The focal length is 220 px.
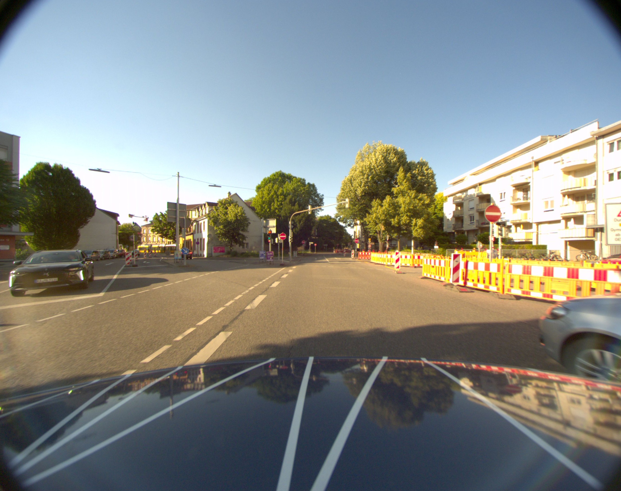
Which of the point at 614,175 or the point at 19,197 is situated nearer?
the point at 19,197

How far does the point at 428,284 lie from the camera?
9570mm

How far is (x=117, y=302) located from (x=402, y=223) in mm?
26252

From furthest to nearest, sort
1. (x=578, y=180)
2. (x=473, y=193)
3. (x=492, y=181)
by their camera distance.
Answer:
(x=473, y=193), (x=492, y=181), (x=578, y=180)

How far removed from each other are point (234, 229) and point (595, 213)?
4378cm

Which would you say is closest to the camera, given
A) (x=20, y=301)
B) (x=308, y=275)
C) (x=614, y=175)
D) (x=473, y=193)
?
(x=20, y=301)

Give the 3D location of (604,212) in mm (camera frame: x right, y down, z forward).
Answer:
(11078, -1327, 8240)

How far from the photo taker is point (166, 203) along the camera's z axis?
21.7 meters

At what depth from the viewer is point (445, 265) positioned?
8537 mm

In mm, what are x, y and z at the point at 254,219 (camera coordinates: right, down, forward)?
(-11223, -5604, 42567)

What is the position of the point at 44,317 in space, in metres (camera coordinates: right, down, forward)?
(-7.06, 1.82, 5.76)

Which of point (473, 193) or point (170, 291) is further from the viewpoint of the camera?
point (473, 193)

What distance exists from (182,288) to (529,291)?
13.7 metres

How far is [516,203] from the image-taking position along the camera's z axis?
29.9 meters

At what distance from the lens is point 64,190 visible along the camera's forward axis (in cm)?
3685

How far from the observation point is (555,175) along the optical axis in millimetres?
25493

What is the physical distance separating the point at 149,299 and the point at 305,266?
44.3 feet

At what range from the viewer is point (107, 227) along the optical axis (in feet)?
155

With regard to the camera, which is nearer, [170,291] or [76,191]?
[170,291]

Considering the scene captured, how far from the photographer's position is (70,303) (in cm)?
713

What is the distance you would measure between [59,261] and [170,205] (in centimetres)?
1287

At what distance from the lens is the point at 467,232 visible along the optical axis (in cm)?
4115

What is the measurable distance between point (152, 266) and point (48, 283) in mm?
13694
